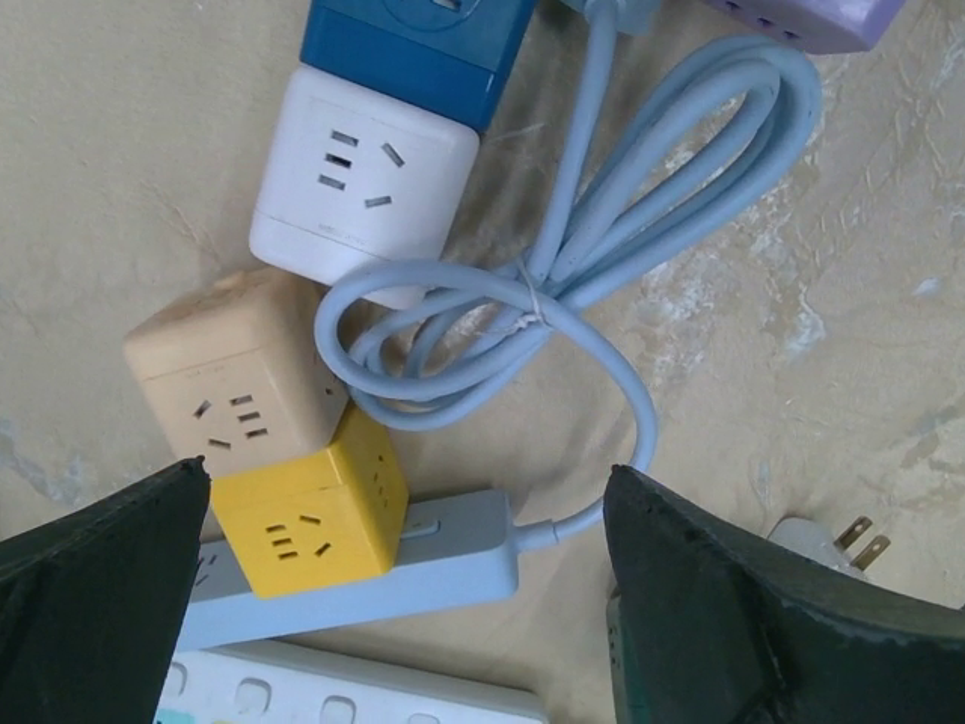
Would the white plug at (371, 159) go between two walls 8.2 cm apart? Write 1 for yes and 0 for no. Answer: 1
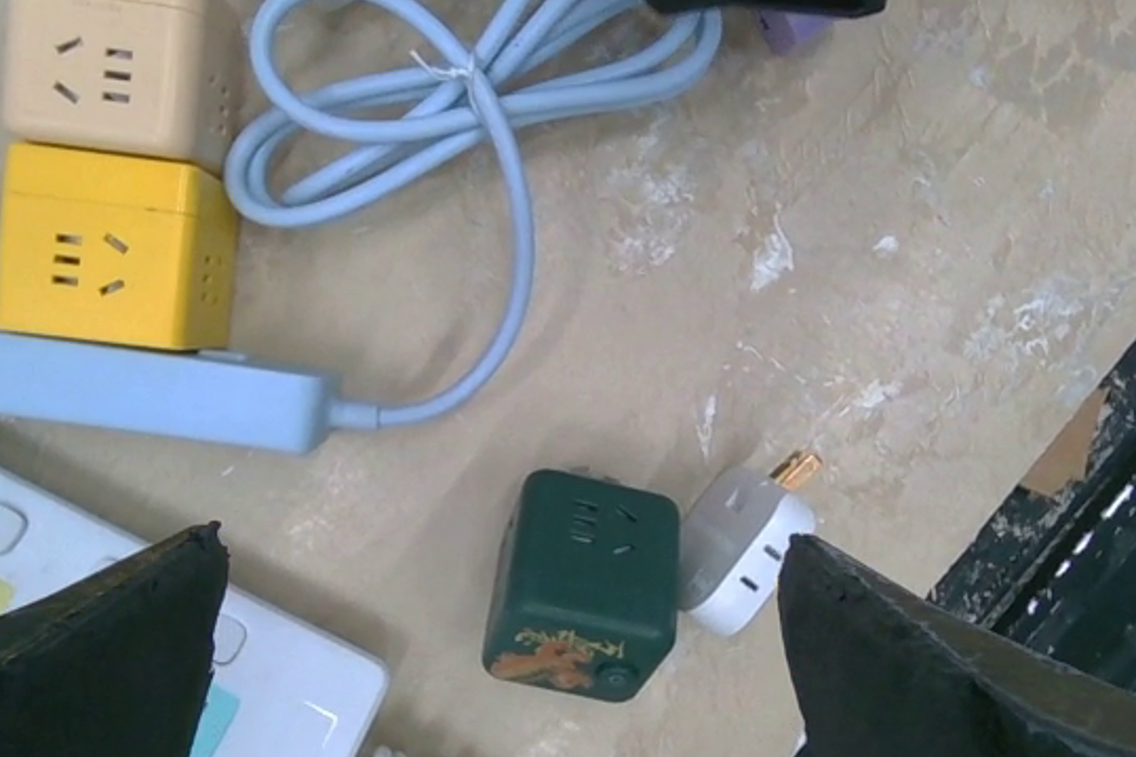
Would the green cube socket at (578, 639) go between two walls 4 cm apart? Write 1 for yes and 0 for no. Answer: 0
